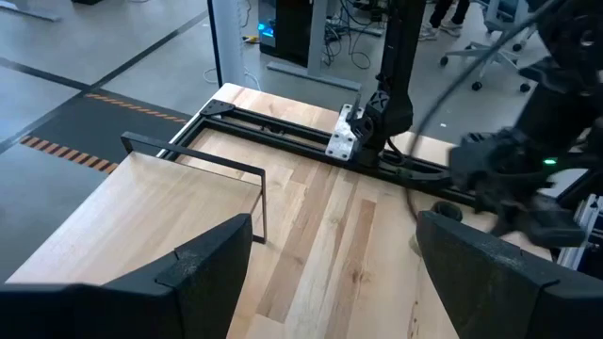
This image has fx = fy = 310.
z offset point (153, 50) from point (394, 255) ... 206.3cm
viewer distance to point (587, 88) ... 25.8cm
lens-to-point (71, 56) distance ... 241.5cm
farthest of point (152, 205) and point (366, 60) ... point (366, 60)
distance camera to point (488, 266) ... 6.9cm
